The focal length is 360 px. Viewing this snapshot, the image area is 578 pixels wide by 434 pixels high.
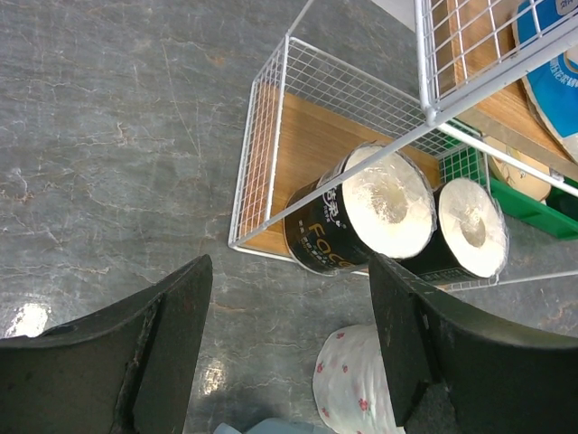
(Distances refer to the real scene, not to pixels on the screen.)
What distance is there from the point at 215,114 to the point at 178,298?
0.30m

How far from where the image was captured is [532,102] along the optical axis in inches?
6.38

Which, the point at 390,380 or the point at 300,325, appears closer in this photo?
the point at 390,380

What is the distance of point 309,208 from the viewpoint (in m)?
0.31

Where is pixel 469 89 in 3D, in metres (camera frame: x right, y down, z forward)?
(0.064, -0.047, 0.128)

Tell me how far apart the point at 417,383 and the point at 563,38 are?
0.11 meters

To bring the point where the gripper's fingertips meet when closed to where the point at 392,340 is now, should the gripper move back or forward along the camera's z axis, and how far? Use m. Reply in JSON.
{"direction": "back", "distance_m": 0.034}

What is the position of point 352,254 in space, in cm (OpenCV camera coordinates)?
(4.8, 2.9, 28.8)

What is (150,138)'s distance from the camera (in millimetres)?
328

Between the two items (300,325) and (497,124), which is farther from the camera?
(300,325)

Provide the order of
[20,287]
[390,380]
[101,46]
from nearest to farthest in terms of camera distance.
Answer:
1. [390,380]
2. [20,287]
3. [101,46]

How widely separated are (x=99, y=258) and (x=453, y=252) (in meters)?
0.30

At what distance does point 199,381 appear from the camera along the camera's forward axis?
0.29m

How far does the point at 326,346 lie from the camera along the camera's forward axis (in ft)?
1.16

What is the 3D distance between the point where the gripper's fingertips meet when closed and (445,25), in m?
0.12

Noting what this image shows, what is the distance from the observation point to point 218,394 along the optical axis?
0.979 ft

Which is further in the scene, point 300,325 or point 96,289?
point 300,325

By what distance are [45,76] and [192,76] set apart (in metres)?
0.13

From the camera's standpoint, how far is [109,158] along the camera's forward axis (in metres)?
0.31

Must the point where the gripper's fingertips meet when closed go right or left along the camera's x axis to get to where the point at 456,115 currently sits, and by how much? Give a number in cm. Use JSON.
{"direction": "right", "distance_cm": 6.4}

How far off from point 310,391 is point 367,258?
15.3 centimetres

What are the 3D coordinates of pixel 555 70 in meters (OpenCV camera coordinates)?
(0.114, -0.064, 0.152)

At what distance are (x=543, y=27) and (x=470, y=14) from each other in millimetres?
39

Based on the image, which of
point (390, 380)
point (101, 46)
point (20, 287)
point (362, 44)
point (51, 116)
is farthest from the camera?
point (362, 44)

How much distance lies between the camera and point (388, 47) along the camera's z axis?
557 mm

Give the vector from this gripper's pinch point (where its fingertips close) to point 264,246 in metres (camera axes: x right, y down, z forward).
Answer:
(-0.027, 0.009, 0.195)

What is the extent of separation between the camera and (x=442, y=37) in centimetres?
15.0
